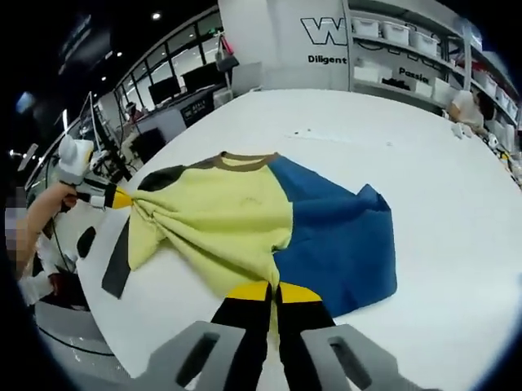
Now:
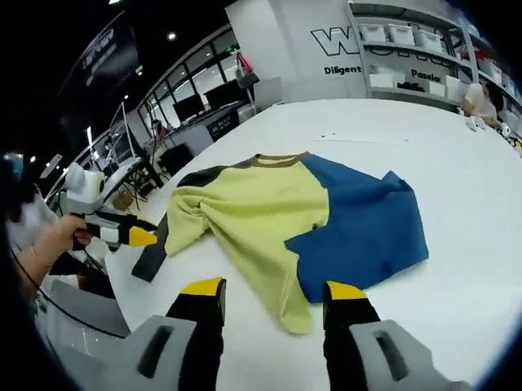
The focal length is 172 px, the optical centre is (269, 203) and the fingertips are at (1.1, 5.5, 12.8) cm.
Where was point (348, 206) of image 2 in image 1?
[315, 225]
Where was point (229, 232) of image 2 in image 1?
[190, 247]
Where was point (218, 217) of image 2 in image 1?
[179, 229]
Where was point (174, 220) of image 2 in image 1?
[134, 229]
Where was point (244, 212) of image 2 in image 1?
[202, 224]
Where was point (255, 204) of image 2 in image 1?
[213, 219]
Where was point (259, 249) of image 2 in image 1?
[220, 269]
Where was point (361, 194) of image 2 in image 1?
[331, 211]
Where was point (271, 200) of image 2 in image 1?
[230, 213]
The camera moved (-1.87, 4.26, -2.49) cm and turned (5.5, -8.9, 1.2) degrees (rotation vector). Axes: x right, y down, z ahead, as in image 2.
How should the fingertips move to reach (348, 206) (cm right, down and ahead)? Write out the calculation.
In image 1: (315, 225)
Lens distortion: small
Without the rotation = (315, 225) rotated by (-5.5, 8.9, -1.2) degrees = (347, 243)
Parallax in y = 243 - 206 = 37 px
Pixels from centre = 243 - 203 = 40 px
Depth = (focal length · move down - pixels from centre · move ahead) / parallax = (172 · 4.26 - 40 · (-2.49)) / 37 = (732.72 - (-99.6)) / 37 = 832.32 / 37 = 22.5 cm
Right of the camera ≈ 11.1 cm
Down from the camera ≈ 0.4 cm
From the fingertips = (right, down, depth) - fingertips = (11.1, 0.4, 22.5) - (1.1, 5.5, 12.8) = (10.0, -5.1, 9.7) cm
Would closing now pinch that exact spot? no
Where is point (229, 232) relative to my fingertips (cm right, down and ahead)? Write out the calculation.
In image 1: (190, 247)
Lens distortion: too large to triangulate
Estimated depth ≈ 22.1 cm
Right of the camera ≈ -5.3 cm
Down from the camera ≈ 3.9 cm
From the fingertips = (right, down, depth) - fingertips = (-5.3, 3.9, 22.1) - (1.1, 5.5, 12.8) = (-6.4, -1.6, 9.3) cm
Would closing now pinch that exact spot? no
